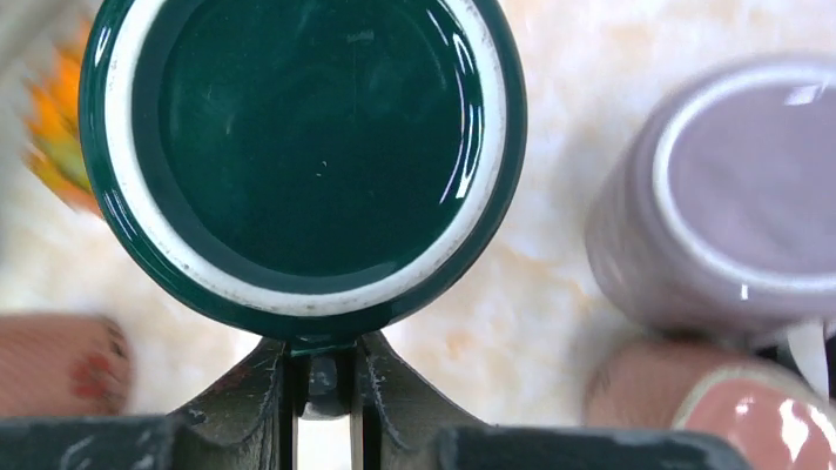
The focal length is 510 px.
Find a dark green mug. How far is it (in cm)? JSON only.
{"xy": [303, 94], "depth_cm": 9.7}
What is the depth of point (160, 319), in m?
0.309
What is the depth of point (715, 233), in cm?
15.1
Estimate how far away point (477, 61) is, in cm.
9.4
